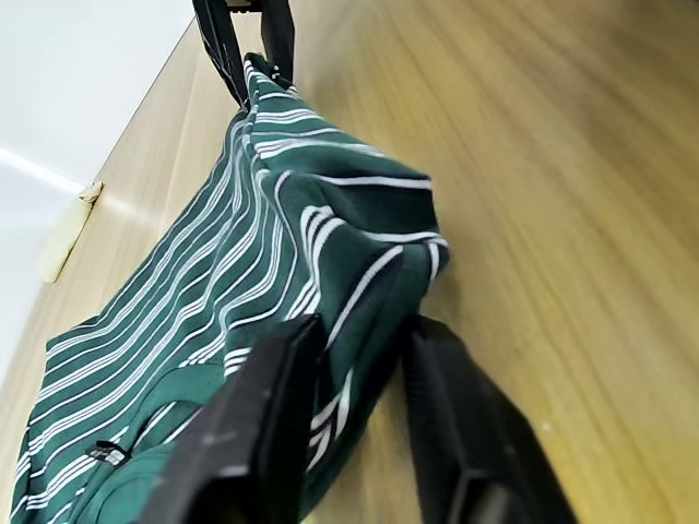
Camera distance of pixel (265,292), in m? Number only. 0.156
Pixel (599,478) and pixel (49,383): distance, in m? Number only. 0.393
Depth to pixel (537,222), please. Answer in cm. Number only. 10.8
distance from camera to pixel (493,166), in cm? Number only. 12.5
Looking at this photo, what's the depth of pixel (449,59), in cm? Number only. 16.1
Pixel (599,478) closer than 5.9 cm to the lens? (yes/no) no
